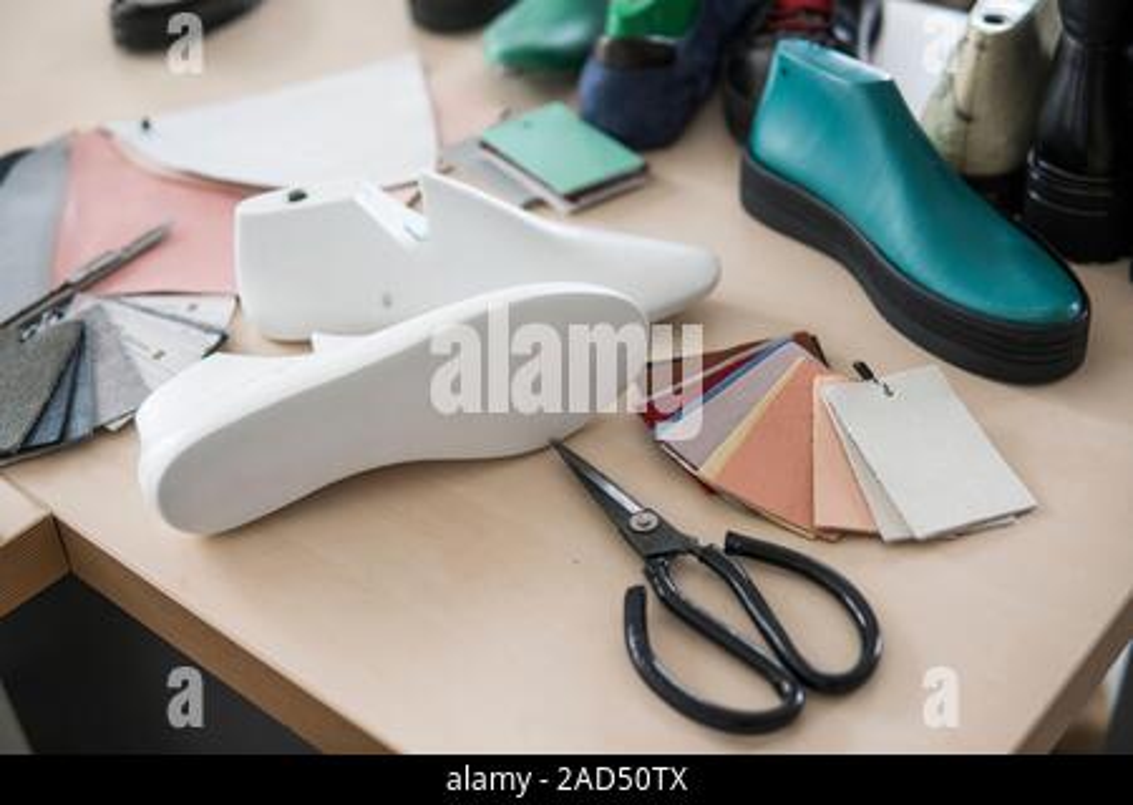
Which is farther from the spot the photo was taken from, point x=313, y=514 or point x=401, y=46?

That would be point x=401, y=46.

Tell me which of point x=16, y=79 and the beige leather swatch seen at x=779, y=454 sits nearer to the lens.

It's the beige leather swatch seen at x=779, y=454.

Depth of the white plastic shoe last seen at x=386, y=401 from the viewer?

The white plastic shoe last seen at x=386, y=401 sits about 39.5 inches away.

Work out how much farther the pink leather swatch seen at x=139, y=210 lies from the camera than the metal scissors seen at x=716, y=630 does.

Estimated 11.7 inches.

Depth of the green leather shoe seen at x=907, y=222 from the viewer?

The depth is 43.9 inches.

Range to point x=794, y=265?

Depth: 46.5 inches.

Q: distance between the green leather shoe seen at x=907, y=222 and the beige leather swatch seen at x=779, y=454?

Close to 6.4 inches.

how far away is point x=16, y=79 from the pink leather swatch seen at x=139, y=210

I'd say 8.5 inches.

